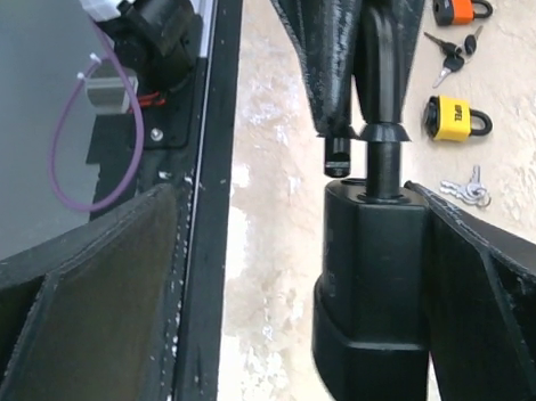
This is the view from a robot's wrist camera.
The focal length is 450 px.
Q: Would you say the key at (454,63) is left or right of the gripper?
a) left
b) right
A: b
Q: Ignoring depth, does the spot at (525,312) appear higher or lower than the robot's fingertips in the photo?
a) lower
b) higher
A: a
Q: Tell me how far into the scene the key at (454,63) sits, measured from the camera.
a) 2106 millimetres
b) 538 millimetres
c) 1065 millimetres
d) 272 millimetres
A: b
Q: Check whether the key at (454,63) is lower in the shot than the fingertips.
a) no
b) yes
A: a
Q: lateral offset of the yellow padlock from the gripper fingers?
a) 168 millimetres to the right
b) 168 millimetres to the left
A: a
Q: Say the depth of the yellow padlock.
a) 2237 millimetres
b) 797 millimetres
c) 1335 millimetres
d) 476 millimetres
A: d
